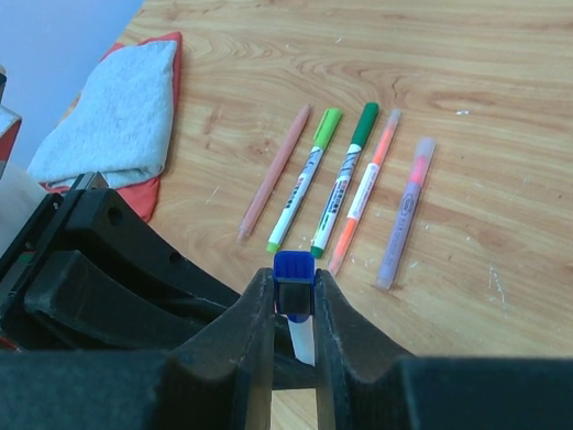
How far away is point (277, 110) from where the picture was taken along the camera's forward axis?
431 mm

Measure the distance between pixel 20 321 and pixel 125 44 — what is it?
629 mm

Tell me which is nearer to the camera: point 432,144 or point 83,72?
point 432,144

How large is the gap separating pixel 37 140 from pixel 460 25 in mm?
634

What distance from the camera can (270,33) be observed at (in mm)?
495

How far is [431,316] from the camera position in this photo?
273mm

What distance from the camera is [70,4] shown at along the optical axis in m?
0.670

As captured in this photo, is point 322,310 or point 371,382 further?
point 322,310

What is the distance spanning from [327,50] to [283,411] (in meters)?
0.338

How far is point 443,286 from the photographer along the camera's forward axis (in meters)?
0.278

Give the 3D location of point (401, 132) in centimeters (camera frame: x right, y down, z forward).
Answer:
(9.4, -6.7, 34.7)

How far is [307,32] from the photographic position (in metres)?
0.462

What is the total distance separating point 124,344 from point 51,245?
0.138 feet

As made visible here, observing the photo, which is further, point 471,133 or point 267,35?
point 267,35

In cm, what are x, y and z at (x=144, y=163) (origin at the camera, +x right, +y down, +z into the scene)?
(-14.9, -5.4, 45.6)

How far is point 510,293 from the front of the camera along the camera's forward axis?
0.840 ft

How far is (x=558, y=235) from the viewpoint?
0.257 metres

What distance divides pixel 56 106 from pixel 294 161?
1.640 feet

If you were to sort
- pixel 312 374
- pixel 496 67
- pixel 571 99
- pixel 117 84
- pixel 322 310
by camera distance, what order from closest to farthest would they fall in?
pixel 322 310 < pixel 312 374 < pixel 571 99 < pixel 496 67 < pixel 117 84

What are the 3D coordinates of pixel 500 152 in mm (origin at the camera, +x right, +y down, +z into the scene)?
(152, -44, 298)

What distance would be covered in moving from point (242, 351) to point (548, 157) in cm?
28.0

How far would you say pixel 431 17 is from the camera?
0.385 meters

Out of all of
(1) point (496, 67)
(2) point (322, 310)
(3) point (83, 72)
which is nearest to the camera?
(2) point (322, 310)
